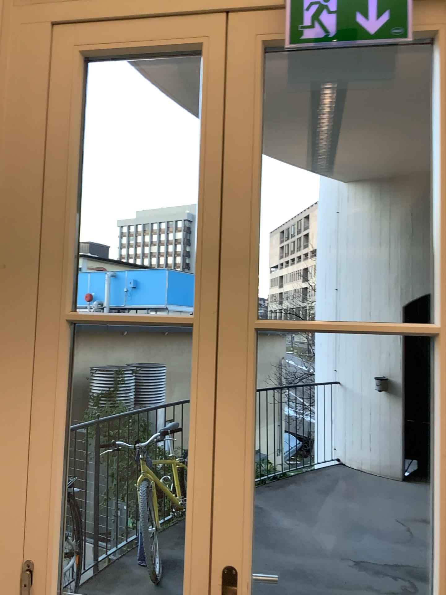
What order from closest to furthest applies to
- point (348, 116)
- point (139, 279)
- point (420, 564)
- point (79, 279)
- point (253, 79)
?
point (253, 79) < point (79, 279) < point (139, 279) < point (420, 564) < point (348, 116)

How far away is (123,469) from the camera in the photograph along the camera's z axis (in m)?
2.65

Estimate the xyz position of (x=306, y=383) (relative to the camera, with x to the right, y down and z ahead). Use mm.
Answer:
(463, 506, 2711)

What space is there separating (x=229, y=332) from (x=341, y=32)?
0.82 meters

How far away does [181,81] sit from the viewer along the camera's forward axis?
11.2 ft

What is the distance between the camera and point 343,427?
10.2ft

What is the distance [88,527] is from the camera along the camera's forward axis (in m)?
2.24

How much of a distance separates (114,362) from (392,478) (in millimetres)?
2386

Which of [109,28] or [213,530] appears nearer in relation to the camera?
[213,530]

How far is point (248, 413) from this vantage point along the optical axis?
130 centimetres

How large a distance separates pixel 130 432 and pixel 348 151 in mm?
3445

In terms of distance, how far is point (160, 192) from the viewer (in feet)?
10.5

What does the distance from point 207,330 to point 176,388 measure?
2.30 meters

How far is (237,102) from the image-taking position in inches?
53.5

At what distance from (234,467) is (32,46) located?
1.33 metres

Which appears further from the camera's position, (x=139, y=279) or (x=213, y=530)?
(x=139, y=279)

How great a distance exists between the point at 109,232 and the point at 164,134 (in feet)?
3.61

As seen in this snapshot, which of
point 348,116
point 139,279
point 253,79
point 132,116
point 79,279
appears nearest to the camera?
point 253,79

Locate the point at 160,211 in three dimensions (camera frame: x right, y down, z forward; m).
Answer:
(-0.40, -0.51, 3.20)

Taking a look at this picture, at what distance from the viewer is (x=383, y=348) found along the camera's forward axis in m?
3.58

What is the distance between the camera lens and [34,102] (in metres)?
1.45

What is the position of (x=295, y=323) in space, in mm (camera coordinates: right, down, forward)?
(189, 83, 1280)
